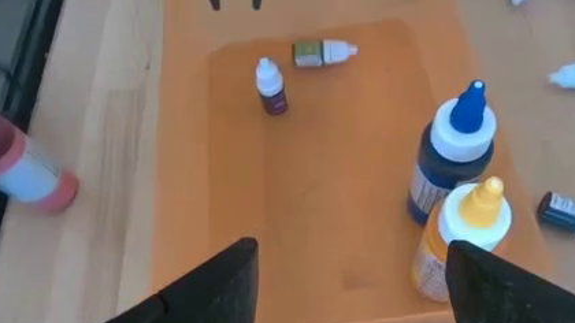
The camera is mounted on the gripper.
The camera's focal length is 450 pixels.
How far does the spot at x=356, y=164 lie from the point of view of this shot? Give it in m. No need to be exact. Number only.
0.30
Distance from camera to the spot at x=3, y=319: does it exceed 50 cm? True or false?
false
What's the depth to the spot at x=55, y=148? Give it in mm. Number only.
349
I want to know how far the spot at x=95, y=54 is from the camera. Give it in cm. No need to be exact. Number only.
39
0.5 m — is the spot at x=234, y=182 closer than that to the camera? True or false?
true
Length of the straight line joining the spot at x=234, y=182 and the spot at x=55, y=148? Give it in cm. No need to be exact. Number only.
15
